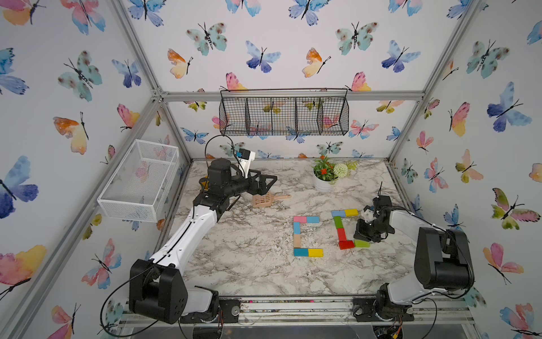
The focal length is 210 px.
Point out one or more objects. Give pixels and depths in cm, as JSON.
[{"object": "natural wood building block", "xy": [297, 238], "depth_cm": 92.1}, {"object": "green flat building block", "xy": [338, 222], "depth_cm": 98.8}, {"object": "red flat building block", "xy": [342, 236], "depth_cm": 93.6}, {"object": "pink building block", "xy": [302, 219], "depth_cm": 97.9}, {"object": "sky blue short block", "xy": [310, 219], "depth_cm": 98.4}, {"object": "pale blue building block", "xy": [335, 213], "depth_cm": 100.4}]
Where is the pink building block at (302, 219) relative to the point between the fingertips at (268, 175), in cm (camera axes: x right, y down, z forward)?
14.7, 20.2, 20.6
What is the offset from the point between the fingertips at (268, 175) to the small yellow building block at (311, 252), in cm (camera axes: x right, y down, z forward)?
17.5, 32.1, 10.9
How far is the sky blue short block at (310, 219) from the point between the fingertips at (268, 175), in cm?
34.5
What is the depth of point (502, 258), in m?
0.640
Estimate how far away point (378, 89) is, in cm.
95.3
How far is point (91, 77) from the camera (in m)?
0.652
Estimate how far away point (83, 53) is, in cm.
62.9
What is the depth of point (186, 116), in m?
1.046
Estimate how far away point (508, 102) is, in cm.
62.0
